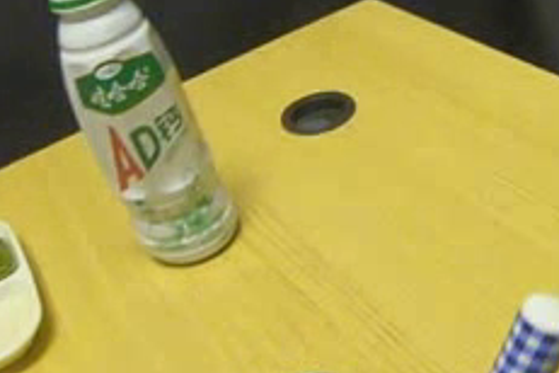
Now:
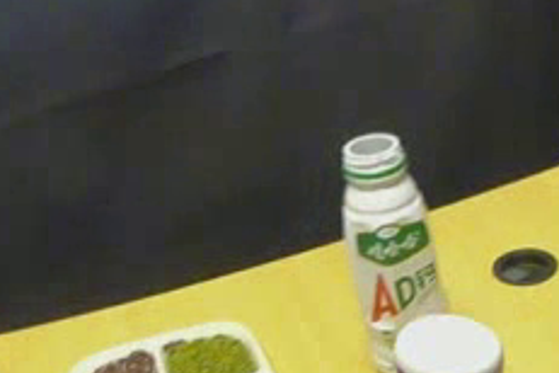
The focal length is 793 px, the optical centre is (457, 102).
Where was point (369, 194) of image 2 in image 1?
[80, 27]
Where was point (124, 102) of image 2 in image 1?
out of view
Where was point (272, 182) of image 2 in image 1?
[44, 67]
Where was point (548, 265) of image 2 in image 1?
[344, 108]
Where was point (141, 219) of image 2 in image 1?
out of view
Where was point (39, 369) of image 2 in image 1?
out of view
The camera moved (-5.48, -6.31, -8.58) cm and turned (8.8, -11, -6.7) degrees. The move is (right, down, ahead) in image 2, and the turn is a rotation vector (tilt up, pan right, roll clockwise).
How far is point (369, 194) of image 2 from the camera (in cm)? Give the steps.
Match in image 1: (80, 27)
Lens distortion: too large to triangulate
Depth ≈ 45.5 cm
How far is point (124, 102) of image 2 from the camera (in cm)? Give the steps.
Match in image 1: out of view, so can't triangulate
Depth ≈ 72.2 cm
